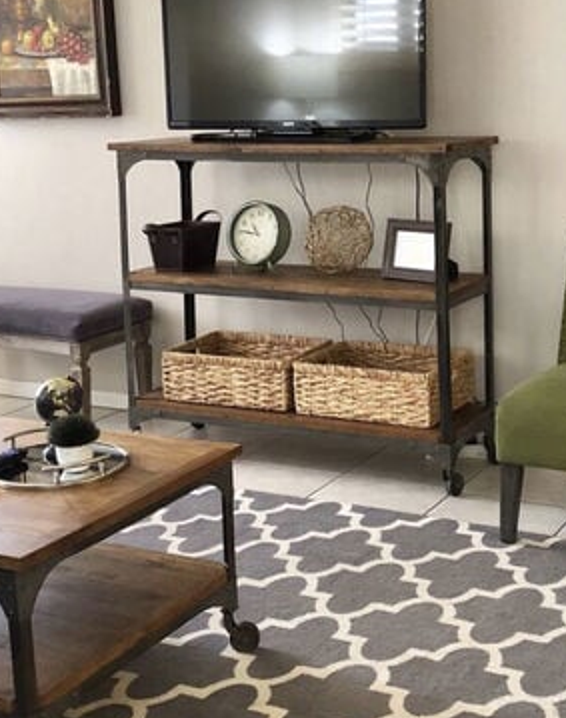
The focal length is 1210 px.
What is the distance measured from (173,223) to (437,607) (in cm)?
208

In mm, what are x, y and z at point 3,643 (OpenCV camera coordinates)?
(-564, 571, 2546)

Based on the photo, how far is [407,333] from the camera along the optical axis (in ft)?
14.1

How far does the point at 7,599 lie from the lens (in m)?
2.28

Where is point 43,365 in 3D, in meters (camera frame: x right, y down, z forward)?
(-1.03, 0.02, 5.31)

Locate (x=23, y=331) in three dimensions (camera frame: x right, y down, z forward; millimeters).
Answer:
(-969, -109, 4599)

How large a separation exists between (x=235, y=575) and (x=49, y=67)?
274cm

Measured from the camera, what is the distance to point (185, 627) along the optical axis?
301cm

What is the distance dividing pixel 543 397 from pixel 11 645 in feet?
5.35

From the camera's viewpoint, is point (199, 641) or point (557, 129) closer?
point (199, 641)

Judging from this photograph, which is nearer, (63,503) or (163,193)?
(63,503)

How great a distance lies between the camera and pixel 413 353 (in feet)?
13.8

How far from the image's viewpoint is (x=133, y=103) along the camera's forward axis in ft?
15.5

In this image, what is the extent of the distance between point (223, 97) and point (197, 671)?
85.8 inches

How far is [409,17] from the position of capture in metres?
3.80

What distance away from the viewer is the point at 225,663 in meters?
2.81

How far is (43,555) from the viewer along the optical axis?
2.28 metres

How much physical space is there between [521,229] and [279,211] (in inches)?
33.8

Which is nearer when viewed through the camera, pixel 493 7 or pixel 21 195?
pixel 493 7

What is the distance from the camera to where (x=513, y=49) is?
3.91 m

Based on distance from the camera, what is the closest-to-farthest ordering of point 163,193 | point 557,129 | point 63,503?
point 63,503 < point 557,129 < point 163,193

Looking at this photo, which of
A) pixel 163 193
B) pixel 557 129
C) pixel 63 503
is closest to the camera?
pixel 63 503

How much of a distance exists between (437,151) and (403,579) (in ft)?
4.14
